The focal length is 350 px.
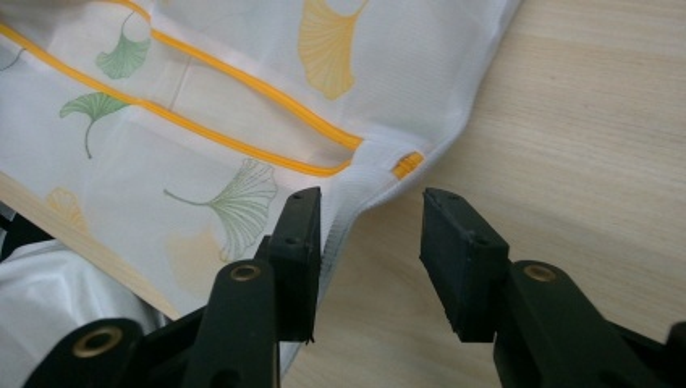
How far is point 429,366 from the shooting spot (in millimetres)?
135

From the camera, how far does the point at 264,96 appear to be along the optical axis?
19.1 centimetres

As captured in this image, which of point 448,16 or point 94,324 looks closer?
point 94,324

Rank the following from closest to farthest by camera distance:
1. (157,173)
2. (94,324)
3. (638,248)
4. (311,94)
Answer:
(94,324)
(638,248)
(311,94)
(157,173)

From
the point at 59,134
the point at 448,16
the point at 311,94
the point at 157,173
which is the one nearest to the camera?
the point at 448,16

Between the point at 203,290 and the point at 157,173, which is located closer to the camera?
the point at 203,290

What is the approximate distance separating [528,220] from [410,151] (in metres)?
0.05

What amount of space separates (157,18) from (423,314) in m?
0.25

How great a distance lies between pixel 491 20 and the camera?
0.511ft

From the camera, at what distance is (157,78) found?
0.22 meters

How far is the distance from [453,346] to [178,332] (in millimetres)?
106

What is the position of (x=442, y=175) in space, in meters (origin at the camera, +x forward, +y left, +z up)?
(0.149, -0.042, 0.008)

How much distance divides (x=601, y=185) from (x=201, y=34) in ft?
0.74

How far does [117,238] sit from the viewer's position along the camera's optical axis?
0.20 m

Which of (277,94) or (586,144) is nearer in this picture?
(586,144)

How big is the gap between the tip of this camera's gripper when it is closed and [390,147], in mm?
46

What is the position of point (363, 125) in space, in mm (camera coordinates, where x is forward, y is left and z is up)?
(167, -10, 32)

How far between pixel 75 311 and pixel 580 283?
10.93 inches

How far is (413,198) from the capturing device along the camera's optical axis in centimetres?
15.2

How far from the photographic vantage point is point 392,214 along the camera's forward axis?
0.15 metres

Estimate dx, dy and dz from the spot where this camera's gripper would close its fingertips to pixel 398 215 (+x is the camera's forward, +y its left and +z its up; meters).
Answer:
(0.040, -0.016, -0.003)

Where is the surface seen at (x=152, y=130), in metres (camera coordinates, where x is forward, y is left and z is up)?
(0.214, 0.116, 0.039)

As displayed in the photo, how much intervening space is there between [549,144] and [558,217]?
29 mm

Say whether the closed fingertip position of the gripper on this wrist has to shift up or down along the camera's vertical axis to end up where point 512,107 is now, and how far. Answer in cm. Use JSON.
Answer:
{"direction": "up", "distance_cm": 4.3}

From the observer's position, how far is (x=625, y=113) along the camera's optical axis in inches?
5.23

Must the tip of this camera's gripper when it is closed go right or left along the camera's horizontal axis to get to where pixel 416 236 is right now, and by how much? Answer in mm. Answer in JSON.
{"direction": "right", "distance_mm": 22}

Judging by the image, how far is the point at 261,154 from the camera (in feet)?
0.60
